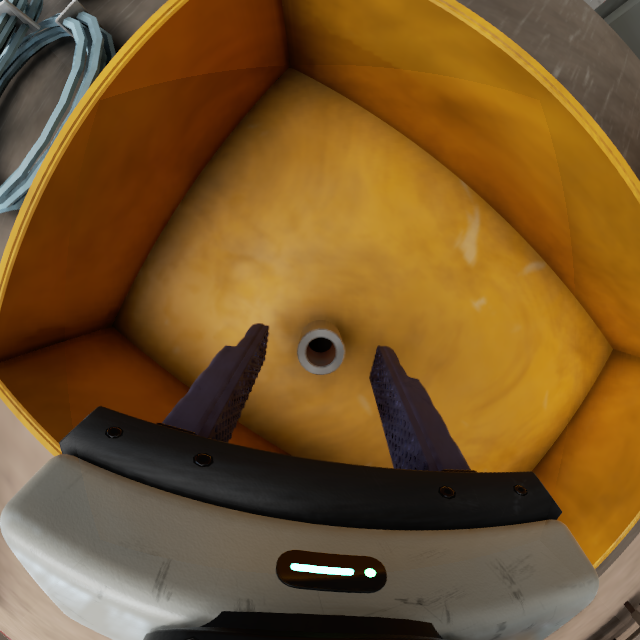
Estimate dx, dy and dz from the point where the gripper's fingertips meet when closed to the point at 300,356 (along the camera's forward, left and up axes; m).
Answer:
(0.007, 0.013, -0.003)

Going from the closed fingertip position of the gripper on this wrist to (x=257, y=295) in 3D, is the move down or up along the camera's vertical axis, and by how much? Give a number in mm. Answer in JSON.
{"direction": "up", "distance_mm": 40}

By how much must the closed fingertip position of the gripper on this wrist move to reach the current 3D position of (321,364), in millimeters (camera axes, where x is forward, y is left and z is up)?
(14, -1, -10)

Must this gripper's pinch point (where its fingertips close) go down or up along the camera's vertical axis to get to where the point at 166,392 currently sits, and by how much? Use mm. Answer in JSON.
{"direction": "down", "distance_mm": 35}

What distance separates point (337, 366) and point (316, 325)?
3.3 cm

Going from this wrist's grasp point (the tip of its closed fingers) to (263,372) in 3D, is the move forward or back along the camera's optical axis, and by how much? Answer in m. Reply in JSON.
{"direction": "forward", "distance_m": 0.050}

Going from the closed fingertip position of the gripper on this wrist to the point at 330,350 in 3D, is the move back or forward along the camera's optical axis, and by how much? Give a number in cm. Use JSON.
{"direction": "forward", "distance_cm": 3.9}

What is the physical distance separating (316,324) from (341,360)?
0.109 feet

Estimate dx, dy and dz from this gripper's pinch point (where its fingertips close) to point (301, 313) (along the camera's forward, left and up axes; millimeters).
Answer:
(43, 15, 26)

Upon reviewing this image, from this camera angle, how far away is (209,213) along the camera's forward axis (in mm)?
238

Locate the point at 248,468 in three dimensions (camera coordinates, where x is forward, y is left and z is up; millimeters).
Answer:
(67, 16, -33)

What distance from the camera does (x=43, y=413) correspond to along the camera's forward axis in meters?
0.12

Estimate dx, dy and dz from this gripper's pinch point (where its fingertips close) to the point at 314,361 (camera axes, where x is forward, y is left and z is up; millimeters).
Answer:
(17, 4, -8)

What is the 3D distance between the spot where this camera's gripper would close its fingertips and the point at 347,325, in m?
0.05

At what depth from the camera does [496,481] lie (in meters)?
0.07

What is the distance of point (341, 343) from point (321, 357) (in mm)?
32

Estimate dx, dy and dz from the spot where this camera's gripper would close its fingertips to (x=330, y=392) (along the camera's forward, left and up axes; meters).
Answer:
(0.053, -0.008, -0.038)

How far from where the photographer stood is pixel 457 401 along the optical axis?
26.3cm

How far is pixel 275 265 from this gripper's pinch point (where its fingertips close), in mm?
81

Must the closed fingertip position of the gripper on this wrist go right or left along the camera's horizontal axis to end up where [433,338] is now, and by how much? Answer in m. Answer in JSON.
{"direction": "right", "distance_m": 0.092}
